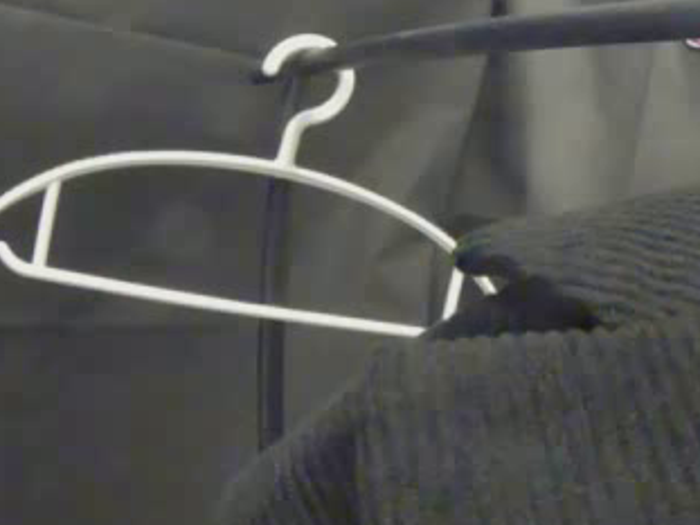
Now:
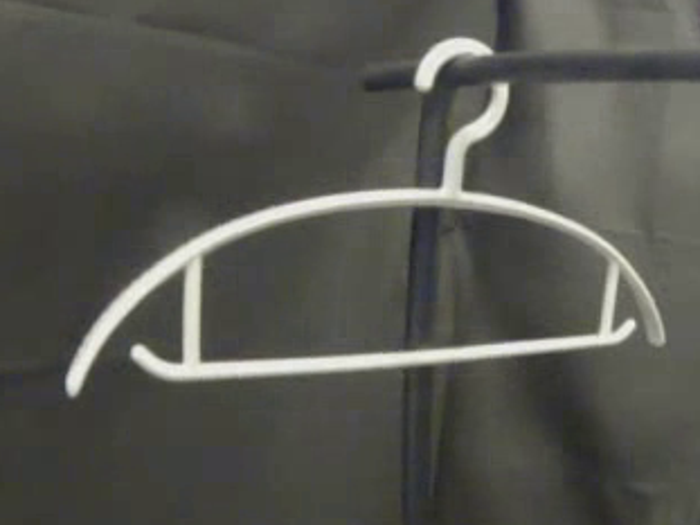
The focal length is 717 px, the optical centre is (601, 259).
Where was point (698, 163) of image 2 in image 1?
[674, 171]
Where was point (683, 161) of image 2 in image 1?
[658, 168]
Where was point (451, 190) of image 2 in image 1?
[288, 165]
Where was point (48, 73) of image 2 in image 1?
[57, 73]
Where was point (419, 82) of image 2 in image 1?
[270, 65]
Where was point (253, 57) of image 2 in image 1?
[243, 64]
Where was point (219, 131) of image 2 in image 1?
[208, 129]
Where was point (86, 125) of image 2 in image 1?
[88, 119]
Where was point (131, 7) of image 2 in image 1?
[133, 19]
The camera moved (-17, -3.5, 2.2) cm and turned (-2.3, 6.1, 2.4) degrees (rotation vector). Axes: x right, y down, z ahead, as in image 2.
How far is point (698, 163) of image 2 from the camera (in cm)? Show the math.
Same point in image 1: (674, 171)
Lens distortion: too large to triangulate
Depth by eye ≈ 106.7 cm
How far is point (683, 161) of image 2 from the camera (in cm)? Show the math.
Same point in image 1: (658, 168)
Lens distortion: too large to triangulate
Depth by eye ≈ 107.5 cm
